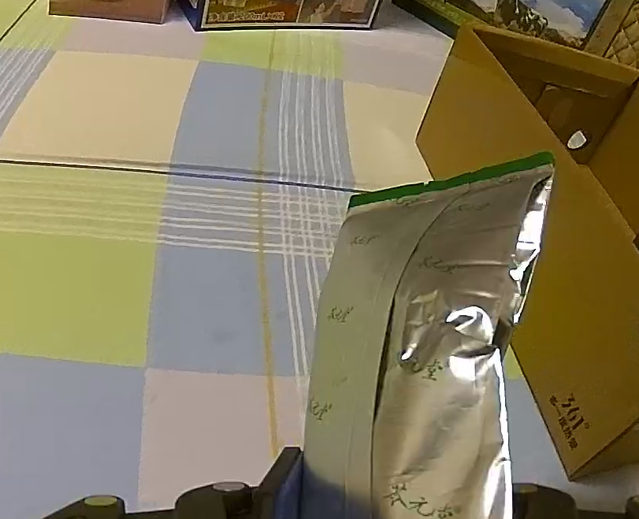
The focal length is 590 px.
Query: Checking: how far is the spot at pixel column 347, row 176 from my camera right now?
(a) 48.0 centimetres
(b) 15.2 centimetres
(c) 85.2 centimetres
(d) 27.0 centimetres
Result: a
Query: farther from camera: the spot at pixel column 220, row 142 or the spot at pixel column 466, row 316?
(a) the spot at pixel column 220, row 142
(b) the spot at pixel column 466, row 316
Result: a
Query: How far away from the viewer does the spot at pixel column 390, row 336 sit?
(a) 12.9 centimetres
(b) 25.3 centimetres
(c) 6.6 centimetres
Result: a
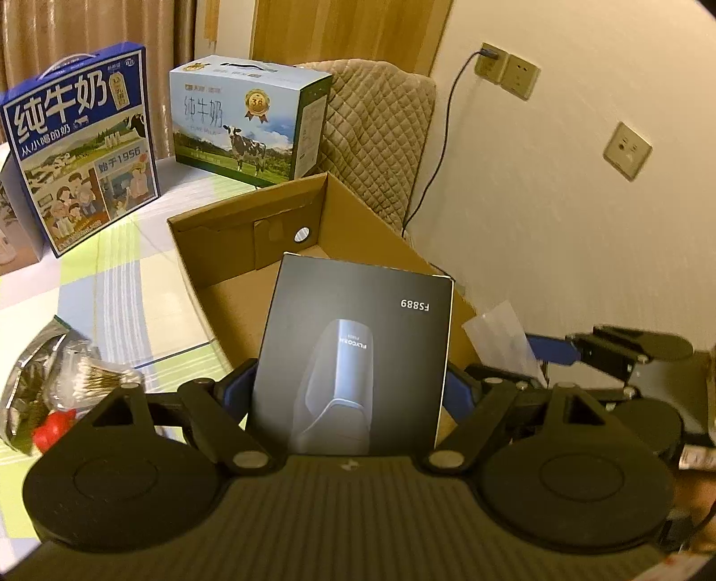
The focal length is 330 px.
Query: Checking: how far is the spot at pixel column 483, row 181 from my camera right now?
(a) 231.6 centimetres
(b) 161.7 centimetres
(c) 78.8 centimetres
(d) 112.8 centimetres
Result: c
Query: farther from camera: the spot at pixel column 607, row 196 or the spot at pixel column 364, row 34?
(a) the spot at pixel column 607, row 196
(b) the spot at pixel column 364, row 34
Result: b
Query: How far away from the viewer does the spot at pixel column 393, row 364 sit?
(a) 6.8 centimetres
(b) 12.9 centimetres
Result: b
